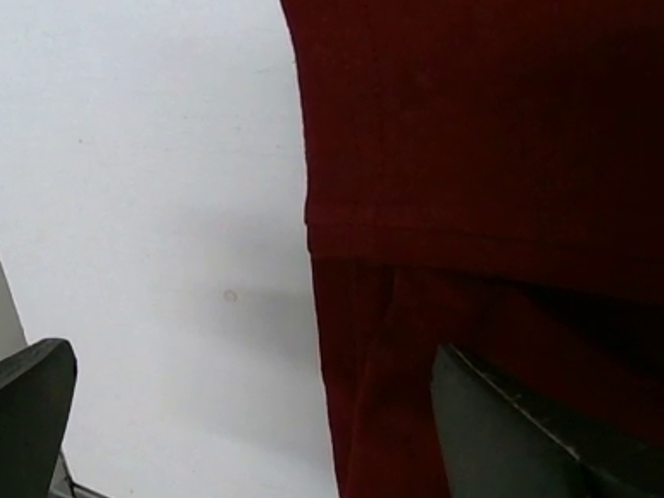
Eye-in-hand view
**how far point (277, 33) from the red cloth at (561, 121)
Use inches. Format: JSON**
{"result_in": 2.8}

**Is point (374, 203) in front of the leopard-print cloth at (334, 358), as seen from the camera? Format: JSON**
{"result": null}

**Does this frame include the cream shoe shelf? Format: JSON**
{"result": false}

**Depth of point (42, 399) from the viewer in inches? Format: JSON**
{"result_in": 4.9}

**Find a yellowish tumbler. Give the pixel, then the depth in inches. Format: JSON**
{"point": null, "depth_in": null}

